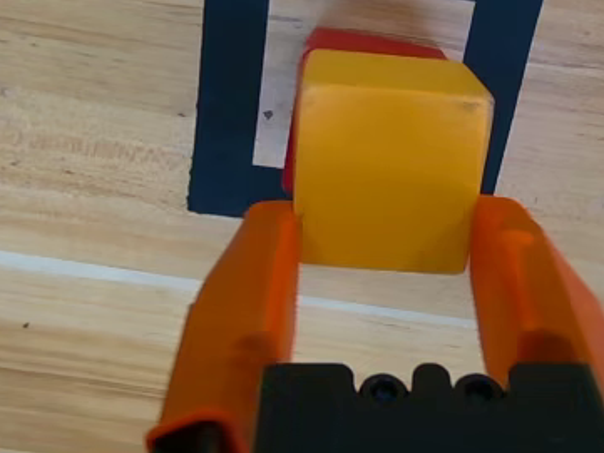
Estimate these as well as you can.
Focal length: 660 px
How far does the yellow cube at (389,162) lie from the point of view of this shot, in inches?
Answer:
5.5
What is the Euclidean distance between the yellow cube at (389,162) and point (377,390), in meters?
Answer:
0.065
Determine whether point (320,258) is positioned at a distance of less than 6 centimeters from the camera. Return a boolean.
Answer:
False
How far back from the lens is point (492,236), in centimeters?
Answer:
12.7
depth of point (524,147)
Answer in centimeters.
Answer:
20.9
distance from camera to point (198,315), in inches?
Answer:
4.4
